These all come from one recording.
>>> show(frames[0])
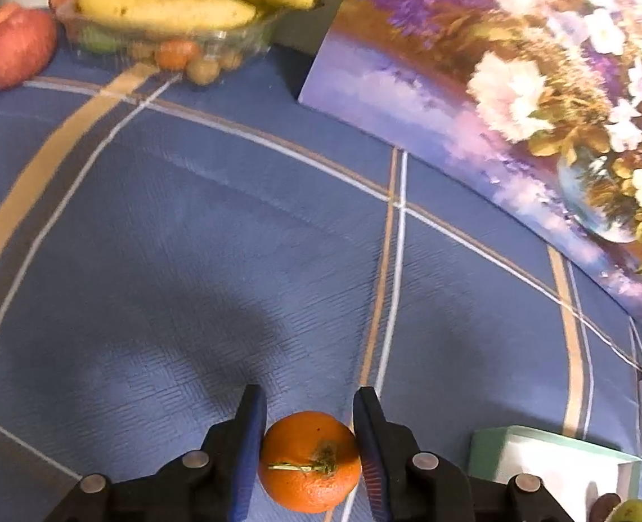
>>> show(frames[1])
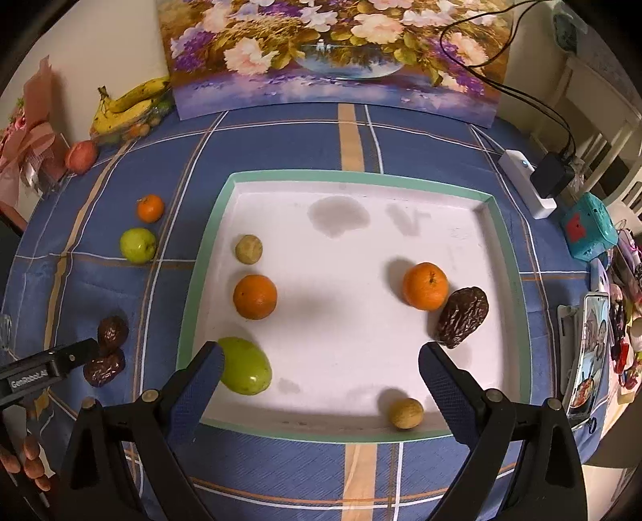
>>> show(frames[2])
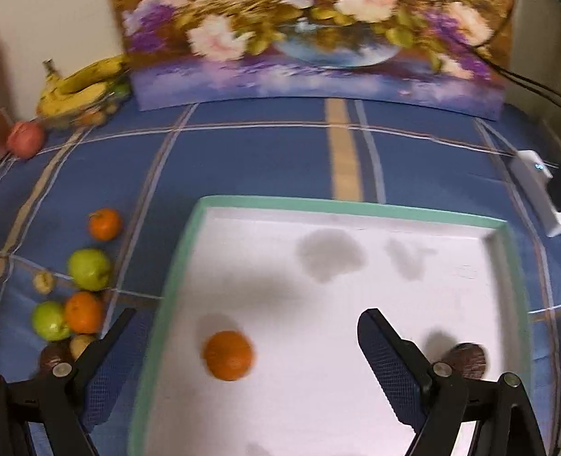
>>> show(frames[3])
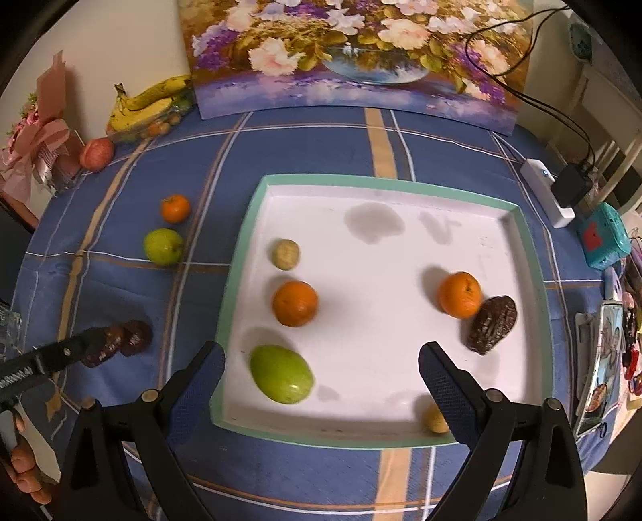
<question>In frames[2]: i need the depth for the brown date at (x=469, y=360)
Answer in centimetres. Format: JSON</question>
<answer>{"estimate_cm": 14.7}</answer>
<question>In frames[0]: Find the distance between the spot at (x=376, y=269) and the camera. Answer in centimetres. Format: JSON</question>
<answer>{"estimate_cm": 20.9}</answer>
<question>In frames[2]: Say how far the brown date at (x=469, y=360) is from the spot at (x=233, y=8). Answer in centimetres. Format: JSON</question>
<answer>{"estimate_cm": 44.2}</answer>
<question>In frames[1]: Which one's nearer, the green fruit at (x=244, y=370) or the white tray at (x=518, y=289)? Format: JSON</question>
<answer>{"estimate": "green fruit"}</answer>
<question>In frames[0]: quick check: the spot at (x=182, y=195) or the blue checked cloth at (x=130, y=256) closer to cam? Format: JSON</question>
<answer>{"estimate": "blue checked cloth at (x=130, y=256)"}</answer>
